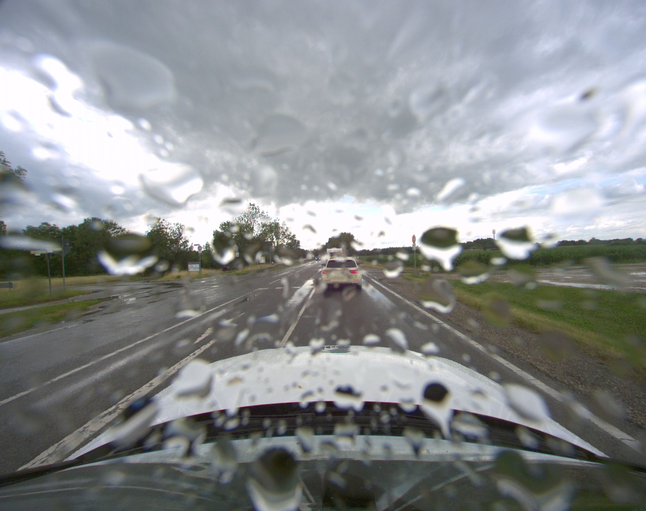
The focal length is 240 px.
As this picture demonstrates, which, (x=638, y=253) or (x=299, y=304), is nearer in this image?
(x=299, y=304)

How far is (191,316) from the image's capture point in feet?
23.0

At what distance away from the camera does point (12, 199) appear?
35.4 feet

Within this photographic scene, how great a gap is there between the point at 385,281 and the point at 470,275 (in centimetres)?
981

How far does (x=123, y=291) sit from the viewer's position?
52.5ft

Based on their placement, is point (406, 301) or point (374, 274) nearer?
point (406, 301)

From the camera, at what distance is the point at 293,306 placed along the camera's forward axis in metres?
7.65

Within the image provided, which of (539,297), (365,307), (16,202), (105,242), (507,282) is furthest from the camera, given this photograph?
(105,242)

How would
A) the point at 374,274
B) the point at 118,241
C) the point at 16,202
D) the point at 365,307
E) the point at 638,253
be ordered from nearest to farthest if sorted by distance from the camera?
the point at 365,307
the point at 16,202
the point at 374,274
the point at 638,253
the point at 118,241

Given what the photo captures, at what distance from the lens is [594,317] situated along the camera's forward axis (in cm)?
715

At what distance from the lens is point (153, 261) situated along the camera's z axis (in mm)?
43141

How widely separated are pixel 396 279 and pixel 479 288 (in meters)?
4.55

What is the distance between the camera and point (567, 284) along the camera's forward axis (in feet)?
43.0

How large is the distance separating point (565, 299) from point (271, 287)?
1261cm

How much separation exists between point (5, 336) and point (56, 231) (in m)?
61.7

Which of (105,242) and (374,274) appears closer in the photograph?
(374,274)

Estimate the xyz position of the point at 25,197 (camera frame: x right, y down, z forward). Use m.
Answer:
(-13.91, -2.57, 11.13)

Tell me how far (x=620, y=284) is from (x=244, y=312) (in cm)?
1803

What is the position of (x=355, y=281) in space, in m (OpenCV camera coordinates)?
(1.18, 1.12, 10.06)

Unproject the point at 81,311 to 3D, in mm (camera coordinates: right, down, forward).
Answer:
(-9063, 2064, 8902)

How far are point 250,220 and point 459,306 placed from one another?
42498 millimetres

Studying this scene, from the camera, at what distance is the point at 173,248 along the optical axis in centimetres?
4750

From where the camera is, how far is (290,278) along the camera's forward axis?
17161 mm
